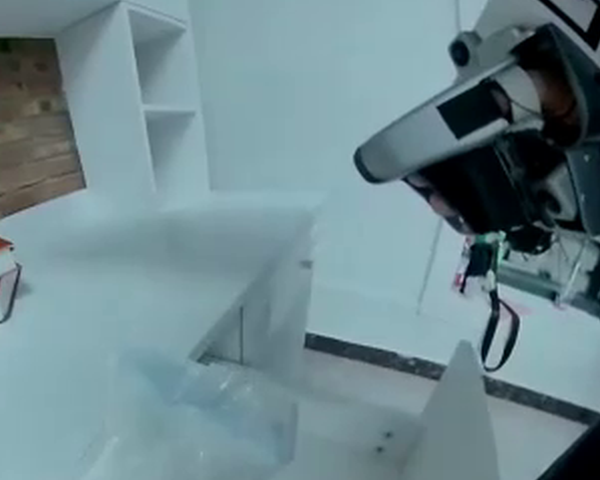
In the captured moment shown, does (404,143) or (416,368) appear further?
(416,368)

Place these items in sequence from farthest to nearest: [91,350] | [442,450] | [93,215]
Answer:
1. [93,215]
2. [442,450]
3. [91,350]

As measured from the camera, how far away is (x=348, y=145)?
1.144m

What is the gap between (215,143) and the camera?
119.5 cm

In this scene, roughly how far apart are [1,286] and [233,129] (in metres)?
1.039

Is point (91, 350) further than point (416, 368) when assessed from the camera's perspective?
No

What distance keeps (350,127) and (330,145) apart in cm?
9.0

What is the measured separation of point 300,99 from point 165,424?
1163 millimetres

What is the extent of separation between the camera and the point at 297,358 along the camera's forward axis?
3.729ft

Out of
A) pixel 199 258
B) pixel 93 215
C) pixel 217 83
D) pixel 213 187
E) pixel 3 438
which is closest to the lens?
pixel 3 438

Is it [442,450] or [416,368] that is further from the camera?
[416,368]

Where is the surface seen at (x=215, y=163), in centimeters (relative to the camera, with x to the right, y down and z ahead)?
(-31.1, -31.1, 122.2)

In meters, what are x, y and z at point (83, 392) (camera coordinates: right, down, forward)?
(-0.156, 0.107, 0.163)

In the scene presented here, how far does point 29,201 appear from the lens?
602 millimetres

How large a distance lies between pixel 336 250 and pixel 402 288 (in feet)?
0.980

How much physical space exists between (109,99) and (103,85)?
39mm

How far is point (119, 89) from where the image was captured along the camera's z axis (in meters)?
0.630

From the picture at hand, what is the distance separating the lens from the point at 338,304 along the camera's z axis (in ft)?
4.415

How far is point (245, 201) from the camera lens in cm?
81.4

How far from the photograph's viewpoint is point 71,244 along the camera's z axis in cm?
49.6

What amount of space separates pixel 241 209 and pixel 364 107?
2.065 feet

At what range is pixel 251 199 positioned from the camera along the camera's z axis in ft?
2.743

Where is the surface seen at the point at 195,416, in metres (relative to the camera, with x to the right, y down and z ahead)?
(-0.036, 0.066, 0.097)
